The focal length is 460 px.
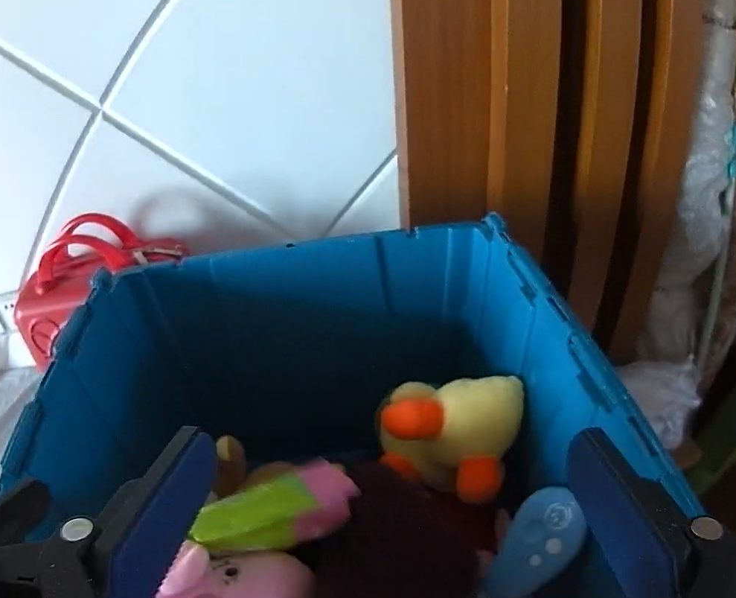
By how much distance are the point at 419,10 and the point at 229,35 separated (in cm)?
26.6

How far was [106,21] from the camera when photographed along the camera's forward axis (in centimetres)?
48.6

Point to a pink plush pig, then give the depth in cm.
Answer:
[237,596], 19.6 cm

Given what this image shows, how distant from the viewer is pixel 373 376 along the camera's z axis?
1.683ft

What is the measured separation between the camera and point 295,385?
508 millimetres

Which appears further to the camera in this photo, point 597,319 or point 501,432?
point 597,319

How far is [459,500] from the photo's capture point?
37.3 cm

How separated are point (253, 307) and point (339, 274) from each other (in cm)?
9.5

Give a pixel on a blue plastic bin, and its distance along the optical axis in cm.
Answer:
(282,313), 46.4 cm

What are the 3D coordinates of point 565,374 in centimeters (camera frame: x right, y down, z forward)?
(13.3, 5.1, 28.7)

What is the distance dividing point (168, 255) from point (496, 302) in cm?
44.1

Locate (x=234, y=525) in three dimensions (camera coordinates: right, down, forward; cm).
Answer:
(-7.3, 12.1, 21.8)

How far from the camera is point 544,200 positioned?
0.619m

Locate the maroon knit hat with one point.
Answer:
[393,551]

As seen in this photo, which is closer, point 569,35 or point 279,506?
point 279,506

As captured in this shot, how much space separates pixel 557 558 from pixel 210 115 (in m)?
0.669

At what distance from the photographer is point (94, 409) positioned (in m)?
0.330

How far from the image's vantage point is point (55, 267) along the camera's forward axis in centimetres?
55.9

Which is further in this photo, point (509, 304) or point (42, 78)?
point (42, 78)

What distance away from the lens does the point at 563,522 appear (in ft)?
0.841

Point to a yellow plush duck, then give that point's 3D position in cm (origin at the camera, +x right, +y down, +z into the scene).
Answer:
[453, 418], at (6.7, 9.4, 34.9)
